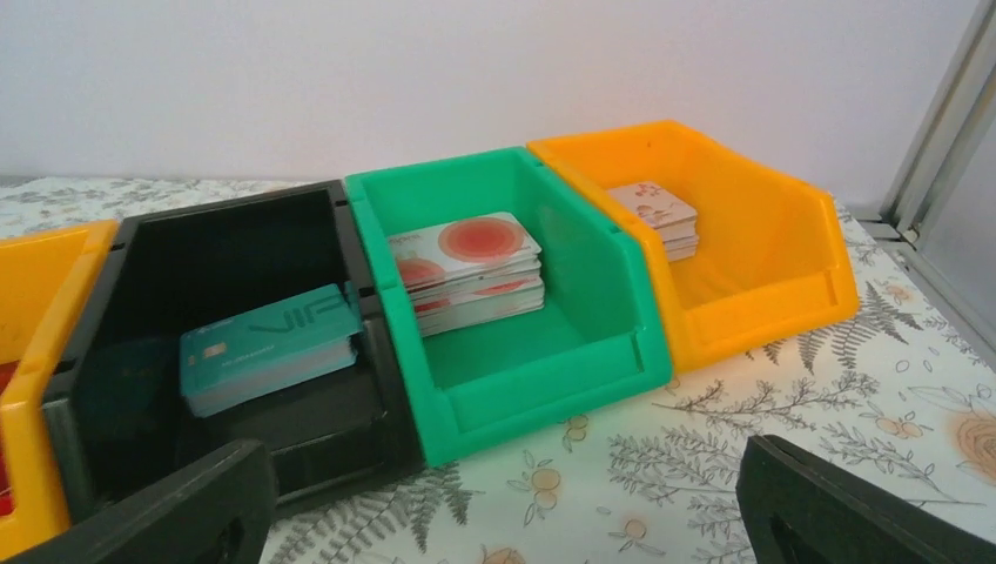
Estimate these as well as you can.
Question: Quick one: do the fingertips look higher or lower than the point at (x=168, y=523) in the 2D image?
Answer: higher

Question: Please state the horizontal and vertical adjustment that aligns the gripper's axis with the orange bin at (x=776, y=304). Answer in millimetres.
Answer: right by 136 millimetres, then down by 48 millimetres

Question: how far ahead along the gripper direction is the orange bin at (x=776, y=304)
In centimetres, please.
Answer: 16.1 centimetres

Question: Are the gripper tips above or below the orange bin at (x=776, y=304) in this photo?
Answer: below

